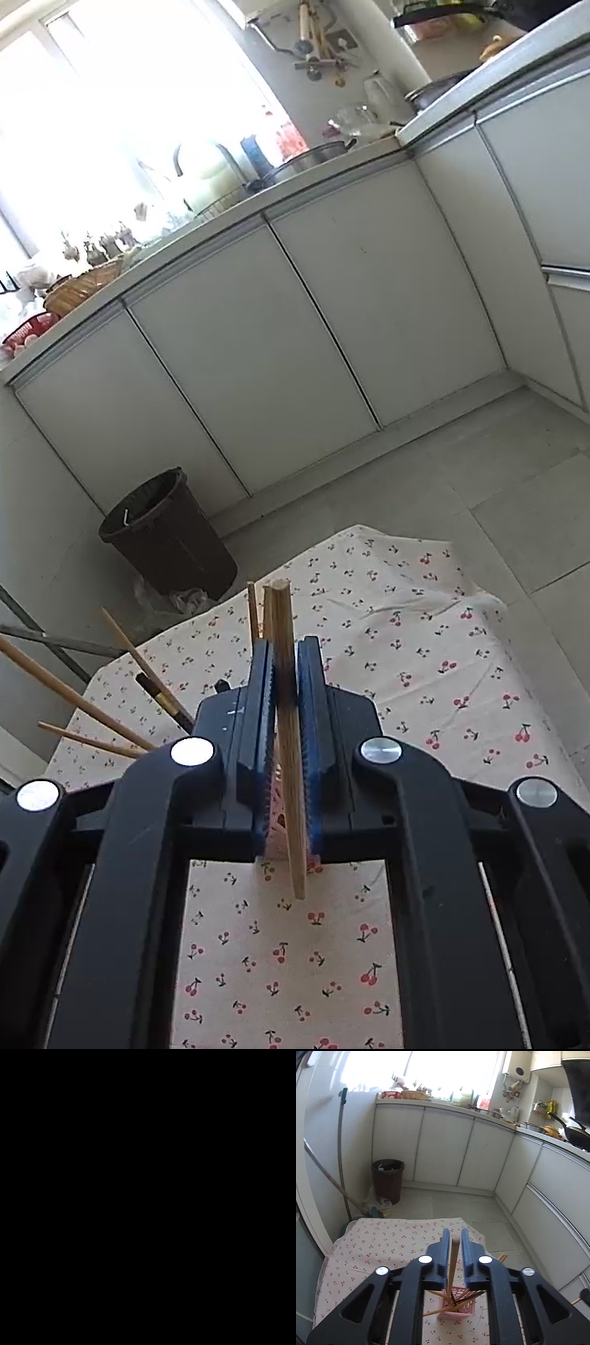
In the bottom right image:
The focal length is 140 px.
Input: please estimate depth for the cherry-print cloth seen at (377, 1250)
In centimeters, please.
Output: 42.0 cm
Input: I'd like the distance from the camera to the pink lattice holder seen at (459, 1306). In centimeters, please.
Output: 24.9 cm
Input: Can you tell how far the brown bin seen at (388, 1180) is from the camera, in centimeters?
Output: 90.4 cm
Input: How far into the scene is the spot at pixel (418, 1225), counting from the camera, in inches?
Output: 22.0 in
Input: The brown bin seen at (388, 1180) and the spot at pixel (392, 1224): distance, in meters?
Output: 0.468 m
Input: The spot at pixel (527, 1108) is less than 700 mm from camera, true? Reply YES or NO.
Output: NO
